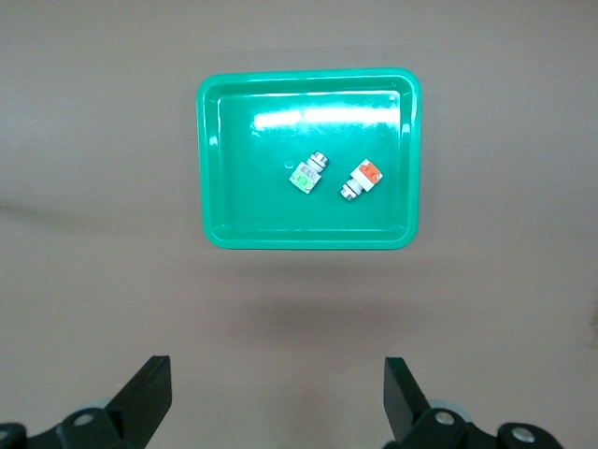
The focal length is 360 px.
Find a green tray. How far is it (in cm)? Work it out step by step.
Position in the image: (263, 122)
Edge pixels: (199, 159), (419, 159)
Size in the image = 419 - 199 = 220 px
True size ~ 32.8 cm
Distance from the camera = focal length * true size / size in the image = 360 * 32.8 / 220 = 53.7 cm
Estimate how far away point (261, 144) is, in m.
0.569
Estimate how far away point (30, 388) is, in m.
0.674
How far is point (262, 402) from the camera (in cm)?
63.6
